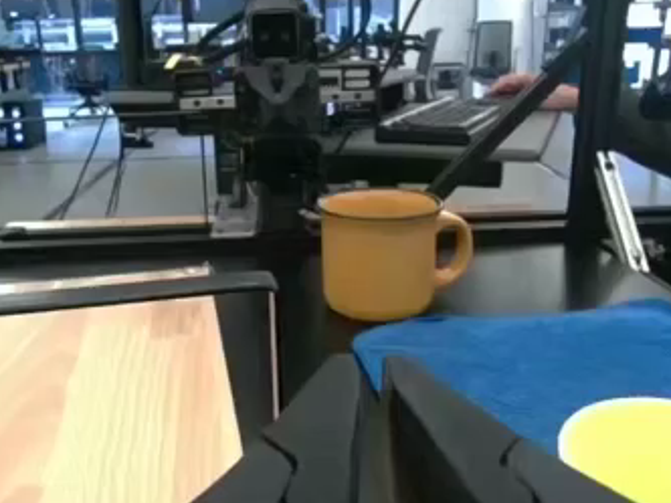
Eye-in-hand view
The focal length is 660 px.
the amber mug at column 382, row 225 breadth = 0.138 metres
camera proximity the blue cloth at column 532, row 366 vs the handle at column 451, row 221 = the blue cloth
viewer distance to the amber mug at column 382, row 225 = 0.526 metres
